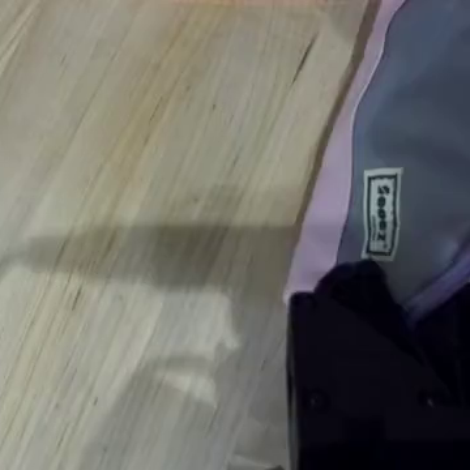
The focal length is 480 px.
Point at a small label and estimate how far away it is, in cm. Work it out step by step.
Location: (383, 178)
Edges: (380, 260), (383, 169)
Size in pixels = √((383 − 380)² + (260 − 169)²) = 91 px
Real size ≈ 3.6 cm
Distance from the camera = focal length × real size / size in pixels = 480 × 3.6 / 91 = 19.0 cm
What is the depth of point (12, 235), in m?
0.23
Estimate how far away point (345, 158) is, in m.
0.25
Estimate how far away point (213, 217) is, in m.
0.25
